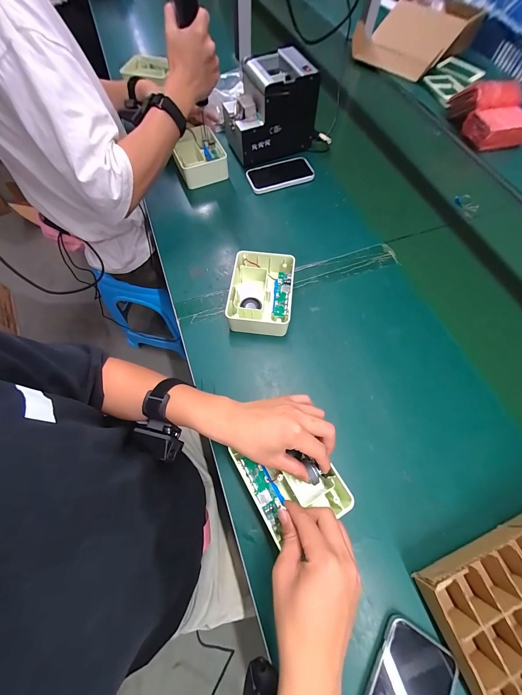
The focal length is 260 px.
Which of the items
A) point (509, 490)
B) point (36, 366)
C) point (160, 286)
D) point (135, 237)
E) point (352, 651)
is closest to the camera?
point (36, 366)

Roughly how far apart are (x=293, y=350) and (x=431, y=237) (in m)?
0.411

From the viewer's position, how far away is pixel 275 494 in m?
0.336

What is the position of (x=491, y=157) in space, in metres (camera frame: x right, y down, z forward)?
(0.620, -0.512, 0.702)

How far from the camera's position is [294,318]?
1.545ft

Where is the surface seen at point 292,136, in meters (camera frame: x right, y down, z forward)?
(0.072, -0.490, 0.605)

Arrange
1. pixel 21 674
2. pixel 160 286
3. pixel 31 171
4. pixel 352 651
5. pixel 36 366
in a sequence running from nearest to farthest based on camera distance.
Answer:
pixel 21 674
pixel 36 366
pixel 352 651
pixel 31 171
pixel 160 286

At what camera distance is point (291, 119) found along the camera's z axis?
57.3cm

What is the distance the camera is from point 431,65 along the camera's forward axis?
2.506ft

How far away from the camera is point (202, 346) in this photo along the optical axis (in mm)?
465

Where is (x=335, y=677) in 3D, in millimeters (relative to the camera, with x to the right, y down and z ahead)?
(60, 267, 211)

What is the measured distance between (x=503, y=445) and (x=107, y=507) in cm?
52.1

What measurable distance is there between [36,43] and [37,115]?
0.077 m

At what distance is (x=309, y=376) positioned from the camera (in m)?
0.432

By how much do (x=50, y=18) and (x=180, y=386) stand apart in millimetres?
527

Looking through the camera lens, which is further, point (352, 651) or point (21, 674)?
point (352, 651)

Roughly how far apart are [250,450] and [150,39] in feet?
5.320

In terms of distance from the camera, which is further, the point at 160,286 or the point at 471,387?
the point at 160,286

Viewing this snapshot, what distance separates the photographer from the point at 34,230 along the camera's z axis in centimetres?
142.8

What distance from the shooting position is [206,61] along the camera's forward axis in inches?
18.45

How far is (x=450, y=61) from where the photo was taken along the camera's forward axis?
0.866 meters

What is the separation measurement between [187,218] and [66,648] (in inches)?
27.15

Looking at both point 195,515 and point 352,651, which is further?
point 195,515
